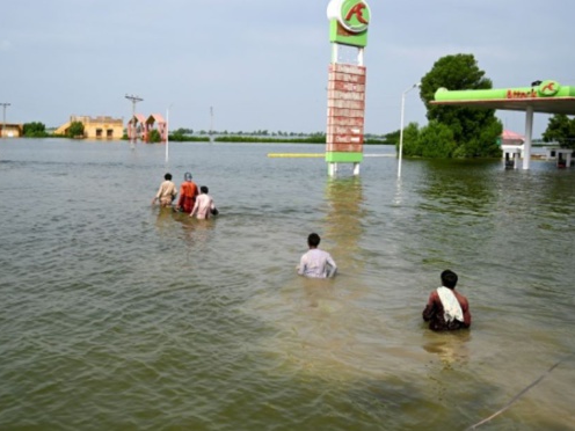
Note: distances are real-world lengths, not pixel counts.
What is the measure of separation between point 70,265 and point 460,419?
9.96 metres

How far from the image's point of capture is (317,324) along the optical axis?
1008 cm

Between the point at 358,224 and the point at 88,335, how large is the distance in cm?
1385

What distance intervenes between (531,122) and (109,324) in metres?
56.3

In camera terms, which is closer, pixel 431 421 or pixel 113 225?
pixel 431 421

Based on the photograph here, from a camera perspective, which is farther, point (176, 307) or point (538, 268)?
point (538, 268)

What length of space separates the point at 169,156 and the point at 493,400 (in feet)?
246

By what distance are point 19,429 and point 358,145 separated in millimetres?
42593

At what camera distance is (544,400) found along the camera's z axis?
7.43 m

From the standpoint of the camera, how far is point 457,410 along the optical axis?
7074mm

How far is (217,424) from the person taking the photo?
6.70m

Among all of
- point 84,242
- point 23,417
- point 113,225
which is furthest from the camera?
point 113,225

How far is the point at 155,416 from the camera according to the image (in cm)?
682

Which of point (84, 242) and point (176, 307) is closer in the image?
point (176, 307)

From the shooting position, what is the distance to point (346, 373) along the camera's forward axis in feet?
26.4

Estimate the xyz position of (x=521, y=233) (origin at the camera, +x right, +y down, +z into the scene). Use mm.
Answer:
(7751, 596, 20079)

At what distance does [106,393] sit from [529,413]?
5034 mm

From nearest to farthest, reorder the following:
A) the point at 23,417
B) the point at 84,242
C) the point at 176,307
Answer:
the point at 23,417 → the point at 176,307 → the point at 84,242

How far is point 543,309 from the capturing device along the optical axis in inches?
442

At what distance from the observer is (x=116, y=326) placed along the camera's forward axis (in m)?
9.77

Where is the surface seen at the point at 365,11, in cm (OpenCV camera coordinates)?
(600, -1568, 4640)

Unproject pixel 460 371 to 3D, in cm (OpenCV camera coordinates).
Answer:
(236, 212, 825)

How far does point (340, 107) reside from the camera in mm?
45524
